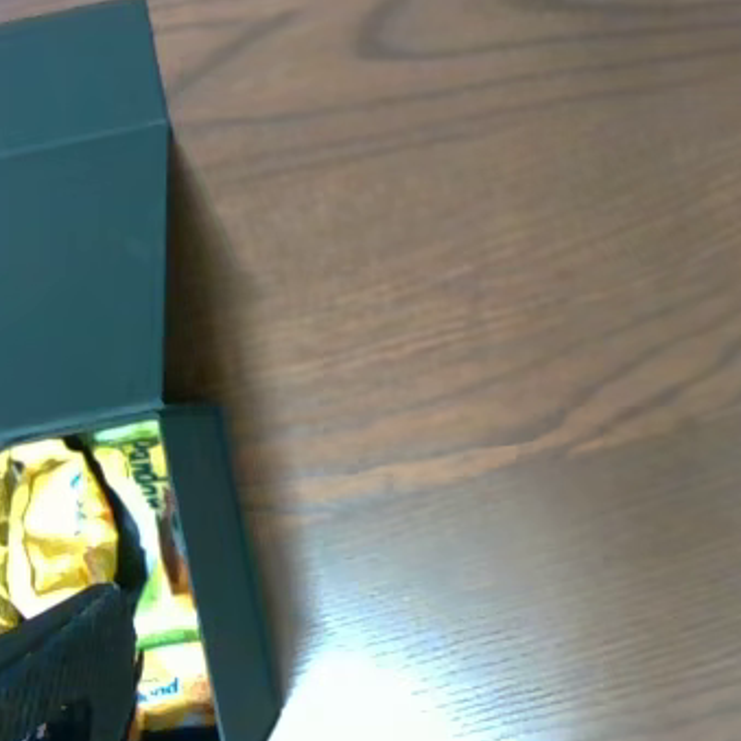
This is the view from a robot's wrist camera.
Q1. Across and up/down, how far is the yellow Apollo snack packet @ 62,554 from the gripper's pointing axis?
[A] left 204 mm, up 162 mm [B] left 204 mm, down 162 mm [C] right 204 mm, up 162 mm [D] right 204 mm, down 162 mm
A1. B

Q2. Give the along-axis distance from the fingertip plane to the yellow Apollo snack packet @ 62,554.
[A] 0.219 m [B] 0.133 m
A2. A

